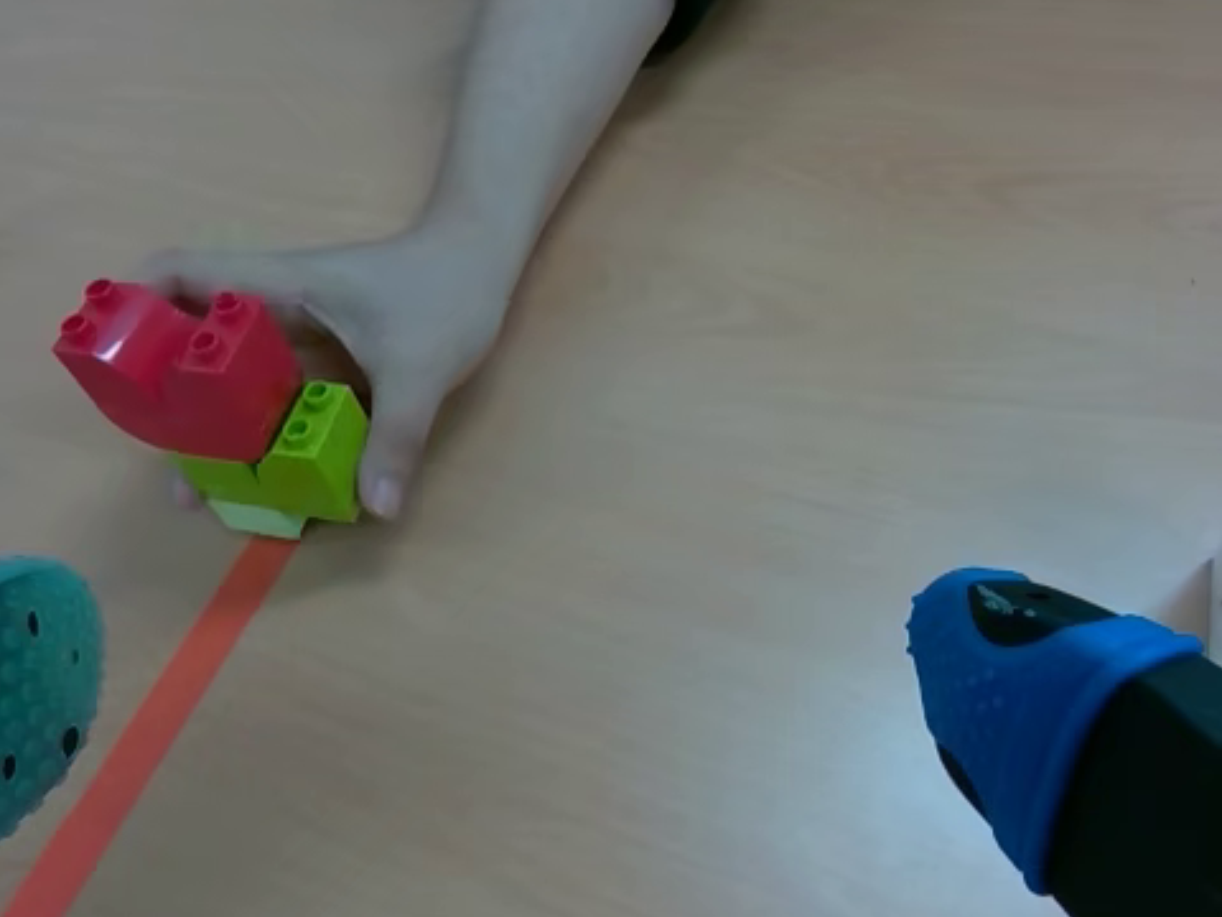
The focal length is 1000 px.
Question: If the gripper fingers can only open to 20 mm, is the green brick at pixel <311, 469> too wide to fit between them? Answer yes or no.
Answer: yes

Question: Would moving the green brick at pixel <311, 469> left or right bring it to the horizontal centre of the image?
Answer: right

